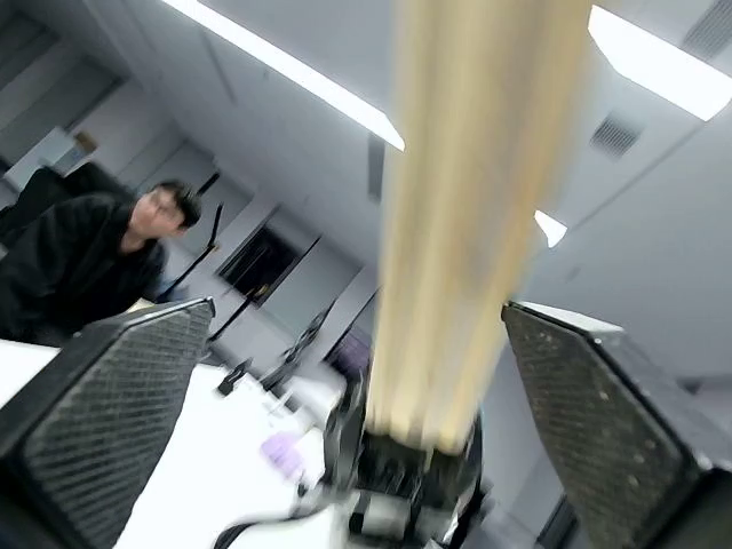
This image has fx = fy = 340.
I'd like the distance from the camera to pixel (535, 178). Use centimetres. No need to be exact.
Its depth is about 9 cm.

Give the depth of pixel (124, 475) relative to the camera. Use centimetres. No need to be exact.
It's 6 cm away.

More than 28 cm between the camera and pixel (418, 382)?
nope

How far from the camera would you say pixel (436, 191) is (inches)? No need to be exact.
Roughly 3 in.

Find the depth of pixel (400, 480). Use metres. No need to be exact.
About 0.16 m.

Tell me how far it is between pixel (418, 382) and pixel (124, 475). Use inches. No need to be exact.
Best guess: 3 in.

